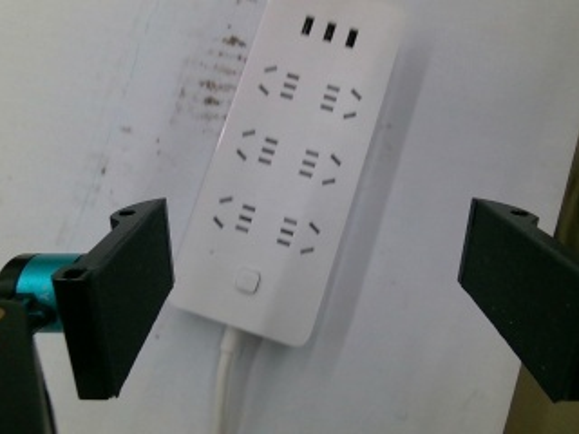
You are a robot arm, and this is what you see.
Camera distance of the spot at pixel (429, 198)? Measure in cm. Number only.
25.6
Give me the direct distance from the spot at pixel (411, 223) to the spot at pixel (429, 198). Measure in cm. Number only.
2.1
Distance from the spot at pixel (105, 407) to the spot at pixel (187, 37)? Measure in cm. Number only.
25.0
What depth would a depth sensor at the camera report for the spot at pixel (11, 31)? Measure in cm. Number only.
27.1
